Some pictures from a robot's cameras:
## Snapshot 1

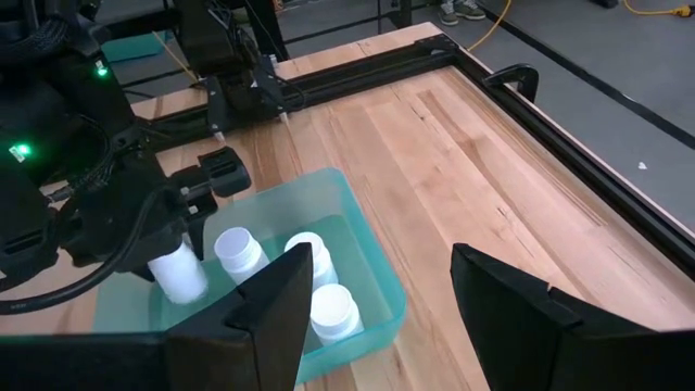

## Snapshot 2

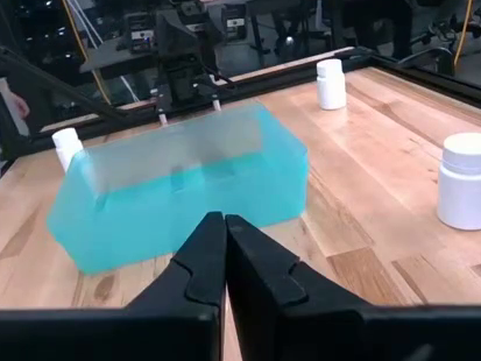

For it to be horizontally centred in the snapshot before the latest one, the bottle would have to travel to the right.
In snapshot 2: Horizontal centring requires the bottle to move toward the left.
